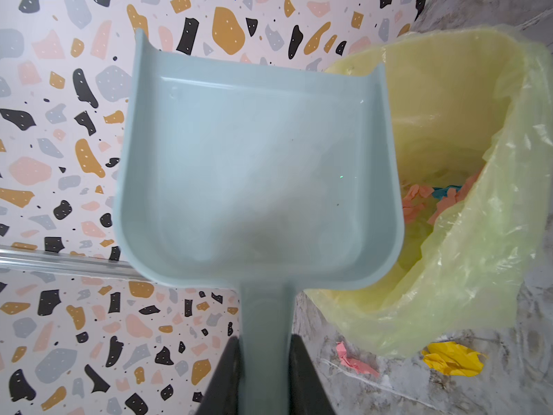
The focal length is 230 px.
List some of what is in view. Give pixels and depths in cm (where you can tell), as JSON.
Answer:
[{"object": "dustpan", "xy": [258, 162], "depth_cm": 12.5}, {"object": "bin", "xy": [472, 107]}]

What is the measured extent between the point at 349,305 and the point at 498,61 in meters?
0.18

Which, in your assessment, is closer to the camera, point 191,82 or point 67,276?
point 191,82

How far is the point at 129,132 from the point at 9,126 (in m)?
0.49

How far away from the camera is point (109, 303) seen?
0.53m

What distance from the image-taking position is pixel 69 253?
526 millimetres

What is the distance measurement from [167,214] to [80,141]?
1.517 feet

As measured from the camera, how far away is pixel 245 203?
0.12 m

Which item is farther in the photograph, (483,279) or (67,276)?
(67,276)

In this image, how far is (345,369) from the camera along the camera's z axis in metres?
0.44

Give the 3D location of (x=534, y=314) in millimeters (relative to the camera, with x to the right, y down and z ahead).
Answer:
(305, 118, 290)

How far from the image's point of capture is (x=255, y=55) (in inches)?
18.34

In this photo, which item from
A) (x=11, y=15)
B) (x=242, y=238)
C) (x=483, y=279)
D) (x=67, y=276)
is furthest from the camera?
(x=67, y=276)

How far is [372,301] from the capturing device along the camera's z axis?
0.17 meters

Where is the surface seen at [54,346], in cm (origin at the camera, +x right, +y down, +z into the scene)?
(-44.0, 25.5, 42.1)

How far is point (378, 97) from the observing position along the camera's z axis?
13.3cm

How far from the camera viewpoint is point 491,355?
306 millimetres

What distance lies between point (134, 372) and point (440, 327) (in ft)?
1.89
